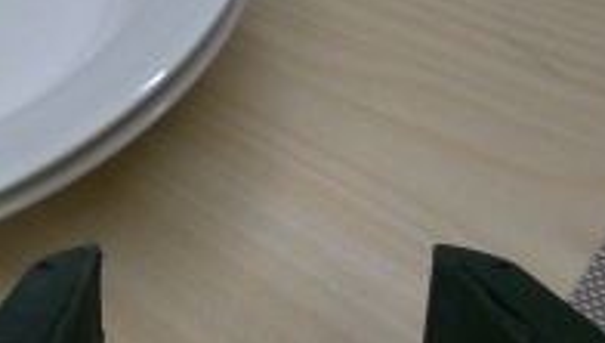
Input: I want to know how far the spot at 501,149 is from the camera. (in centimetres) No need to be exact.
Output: 19 cm
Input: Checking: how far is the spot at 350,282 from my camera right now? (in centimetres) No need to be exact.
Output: 17 cm
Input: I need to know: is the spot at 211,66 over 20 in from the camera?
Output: no
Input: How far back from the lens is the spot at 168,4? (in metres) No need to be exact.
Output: 0.17 m
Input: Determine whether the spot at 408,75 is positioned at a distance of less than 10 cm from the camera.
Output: no
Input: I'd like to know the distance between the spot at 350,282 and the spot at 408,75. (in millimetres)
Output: 75 mm
